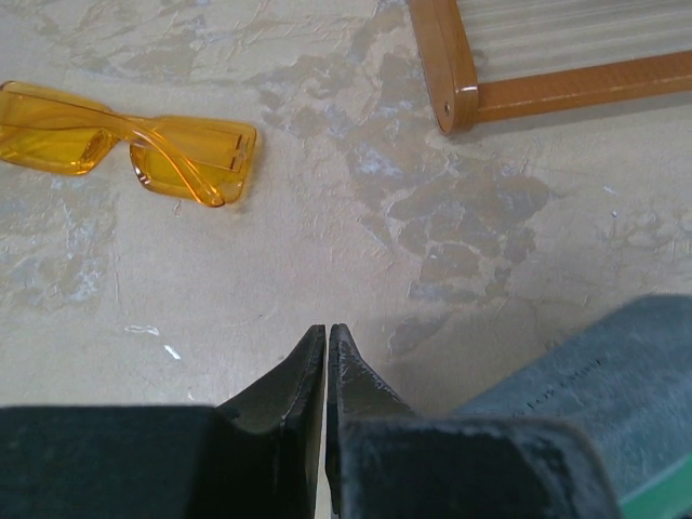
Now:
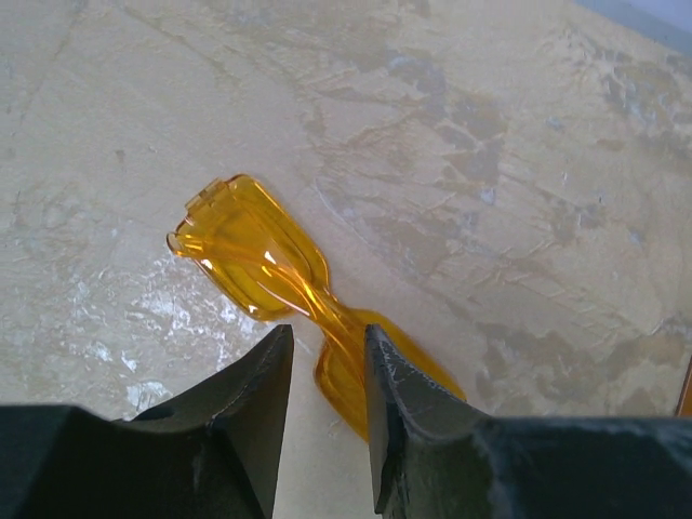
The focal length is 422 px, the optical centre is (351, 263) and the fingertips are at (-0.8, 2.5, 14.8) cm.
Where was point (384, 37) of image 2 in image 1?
out of view
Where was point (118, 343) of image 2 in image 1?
out of view
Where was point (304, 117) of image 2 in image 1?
[37, 27]
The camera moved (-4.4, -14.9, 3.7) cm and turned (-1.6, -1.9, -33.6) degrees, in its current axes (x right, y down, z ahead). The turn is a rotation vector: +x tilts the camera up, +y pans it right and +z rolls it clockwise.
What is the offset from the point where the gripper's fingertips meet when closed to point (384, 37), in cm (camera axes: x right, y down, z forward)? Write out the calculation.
In image 1: out of view, so can't triangulate
Estimated depth: about 21.6 cm
Right of the camera = (x - centre x) * depth / focal length = (384 - 351) * 21.6 / 422 = 1.7 cm
Down from the camera = (y - centre y) * depth / focal length = (37 - 263) * 21.6 / 422 = -11.6 cm
From the fingertips = (right, down, depth) - fingertips = (1.7, -11.6, 21.6) - (-0.8, 2.5, 14.8) = (2.5, -14.1, 6.8) cm
Would closing now pinch that exact spot? no
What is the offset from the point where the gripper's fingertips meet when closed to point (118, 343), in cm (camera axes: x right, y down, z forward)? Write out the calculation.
In image 1: out of view, so can't triangulate
Estimated depth: about 18.4 cm
Right of the camera = (x - centre x) * depth / focal length = (118 - 351) * 18.4 / 422 = -10.2 cm
Down from the camera = (y - centre y) * depth / focal length = (343 - 263) * 18.4 / 422 = 3.5 cm
From the fingertips = (right, down, depth) - fingertips = (-10.2, 3.5, 18.4) - (-0.8, 2.5, 14.8) = (-9.4, 1.0, 3.6) cm
Would closing now pinch that exact spot? no
